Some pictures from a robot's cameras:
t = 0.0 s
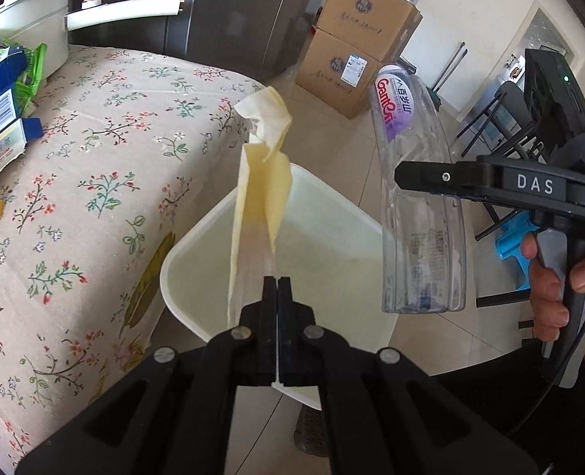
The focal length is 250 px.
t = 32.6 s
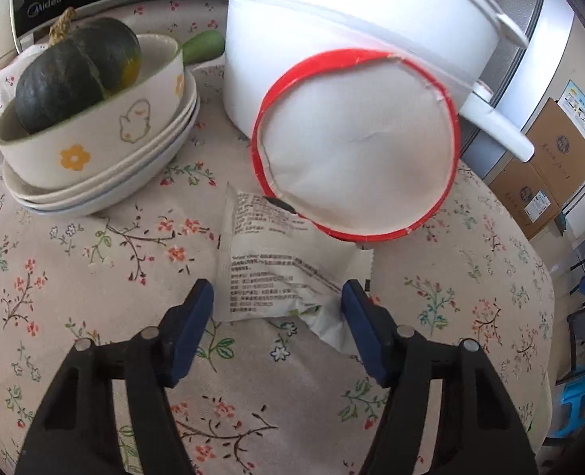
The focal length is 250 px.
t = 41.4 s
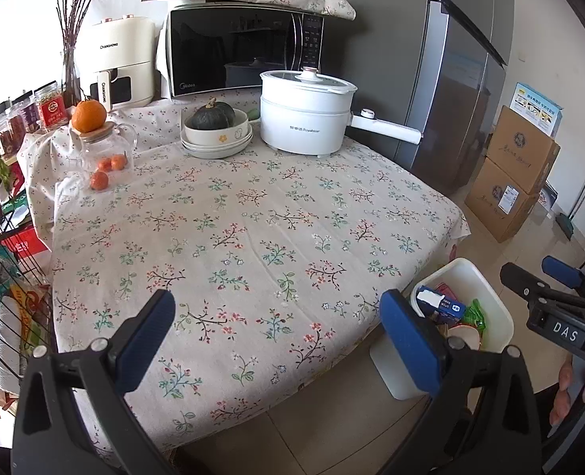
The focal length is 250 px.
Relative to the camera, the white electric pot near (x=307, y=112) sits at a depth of 46.5 cm.
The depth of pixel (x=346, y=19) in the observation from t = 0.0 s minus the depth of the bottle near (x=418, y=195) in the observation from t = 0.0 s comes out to 50.6 cm.
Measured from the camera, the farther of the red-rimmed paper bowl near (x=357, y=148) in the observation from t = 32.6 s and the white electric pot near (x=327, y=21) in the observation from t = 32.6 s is the red-rimmed paper bowl.
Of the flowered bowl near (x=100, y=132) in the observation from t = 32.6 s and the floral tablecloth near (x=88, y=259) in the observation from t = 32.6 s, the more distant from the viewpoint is the floral tablecloth.
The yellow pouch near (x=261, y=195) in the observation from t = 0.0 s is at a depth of 11.8 cm.
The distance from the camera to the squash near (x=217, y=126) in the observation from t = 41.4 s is 47.0 cm.
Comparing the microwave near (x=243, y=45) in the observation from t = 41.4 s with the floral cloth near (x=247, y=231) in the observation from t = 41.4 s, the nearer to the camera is the floral cloth.
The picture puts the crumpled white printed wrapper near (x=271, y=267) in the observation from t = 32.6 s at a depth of 11.9 cm.
